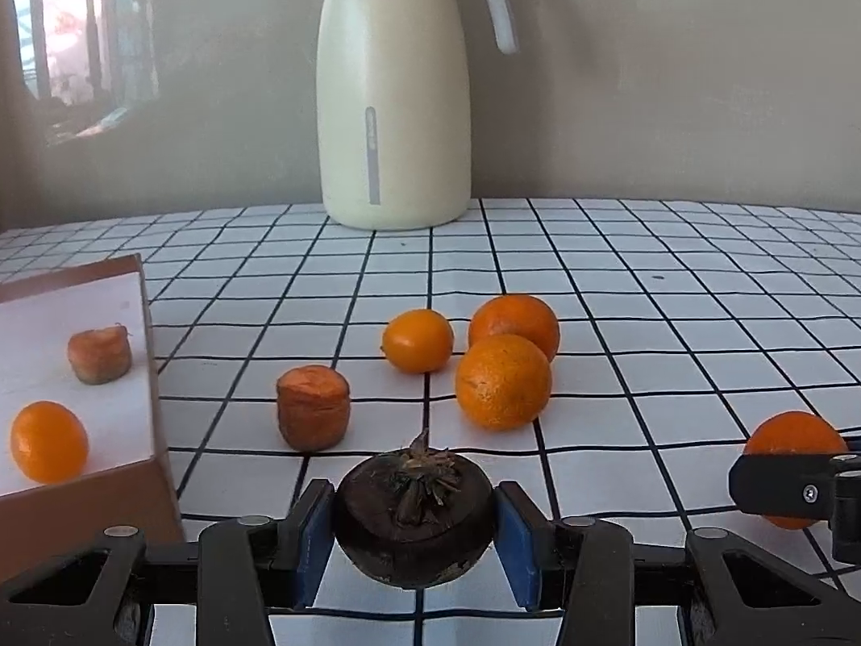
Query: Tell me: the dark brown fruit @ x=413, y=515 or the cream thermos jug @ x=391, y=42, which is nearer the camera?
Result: Looks like the dark brown fruit.
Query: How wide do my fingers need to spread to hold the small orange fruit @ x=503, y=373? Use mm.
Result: About 38 millimeters across.
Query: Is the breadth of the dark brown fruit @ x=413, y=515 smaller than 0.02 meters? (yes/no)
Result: No
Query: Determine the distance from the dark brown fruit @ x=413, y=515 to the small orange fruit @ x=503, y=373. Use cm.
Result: About 11.0 centimeters, straight-line.
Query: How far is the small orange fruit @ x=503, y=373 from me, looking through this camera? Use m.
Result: Estimated at 0.230 meters.
